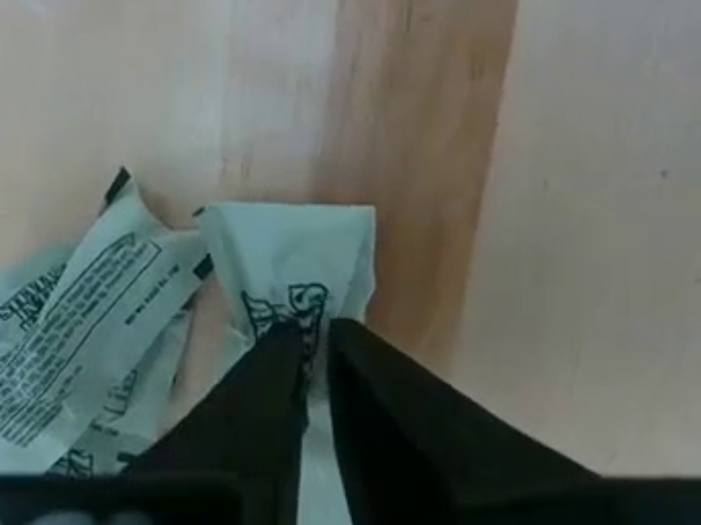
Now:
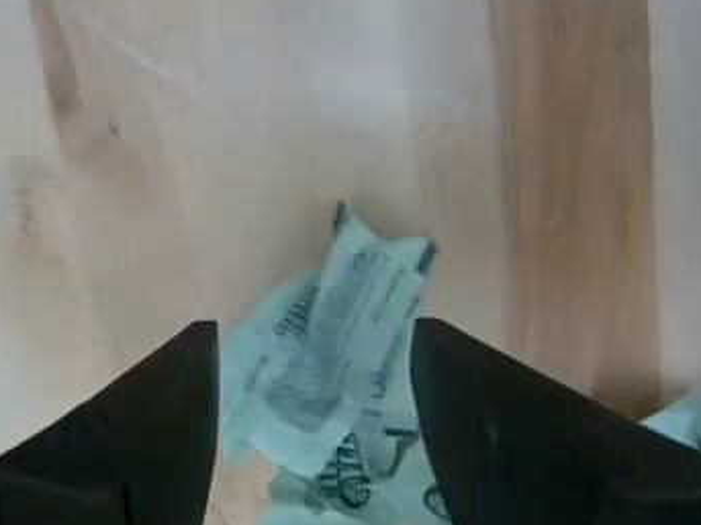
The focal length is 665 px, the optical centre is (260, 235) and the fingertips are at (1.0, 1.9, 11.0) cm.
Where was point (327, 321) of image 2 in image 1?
[65, 311]
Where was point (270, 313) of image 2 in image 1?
[0, 289]
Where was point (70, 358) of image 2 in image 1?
out of view
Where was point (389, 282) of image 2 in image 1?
[156, 280]
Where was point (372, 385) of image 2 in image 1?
[112, 397]
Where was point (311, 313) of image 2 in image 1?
[49, 299]
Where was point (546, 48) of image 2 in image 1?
[393, 47]
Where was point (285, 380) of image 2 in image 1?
out of view
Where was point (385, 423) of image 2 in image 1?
[121, 446]
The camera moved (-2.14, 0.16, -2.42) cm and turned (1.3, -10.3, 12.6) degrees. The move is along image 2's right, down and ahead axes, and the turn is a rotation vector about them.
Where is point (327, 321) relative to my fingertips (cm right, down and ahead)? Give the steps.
Match in image 1: (65, 311)
Lens distortion: small
Corrected for the turn = (65, 311) rotated by (-1.3, 10.3, -12.6) degrees = (210, 350)
Parallax in x = 210 - 327 = -117 px
Pixels from centre = 210 - 260 = -50 px
Depth = (focal length * move right - pixels from centre * move ahead) / parallax = (665 * (-2.14) - (-50) * (-2.42)) / (-117) = (-1423.1 - 121) / (-117) = -1544.1 / (-117) = 13.2 cm
Right of the camera = (x - centre x) * depth / focal length = (327 - 260) * 13.2 / 665 = 1.3 cm
Down from the camera = (y - centre y) * depth / focal length = (321 - 235) * 13.2 / 665 = 1.7 cm
Offset = (right, down, depth) - fingertips = (1.3, 1.7, 13.2) - (1.0, 1.9, 11.0) = (0.3, -0.2, 2.2) cm
Between the fingers? no
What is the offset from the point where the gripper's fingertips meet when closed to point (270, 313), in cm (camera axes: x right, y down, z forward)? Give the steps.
Match in image 1: (0, 289)
Lens distortion: small
Corrected for the turn = (0, 289) rotated by (-1.3, 10.3, -12.6) degrees = (147, 341)
Parallax in x = 147 - 270 = -123 px
Pixels from centre = 147 - 260 = -113 px
Depth = (focal length * move right - pixels from centre * move ahead) / parallax = (665 * (-2.14) - (-113) * (-2.42)) / (-123) = (-1423.1 - 273.46) / (-123) = -1696.56 / (-123) = 13.8 cm
Right of the camera = (x - centre x) * depth / focal length = (270 - 260) * 13.8 / 665 = 0.2 cm
Down from the camera = (y - centre y) * depth / focal length = (313 - 235) * 13.8 / 665 = 1.6 cm
Offset = (right, down, depth) - fingertips = (0.2, 1.6, 13.8) - (1.0, 1.9, 11.0) = (-0.8, -0.3, 2.8) cm
Between the fingers? no
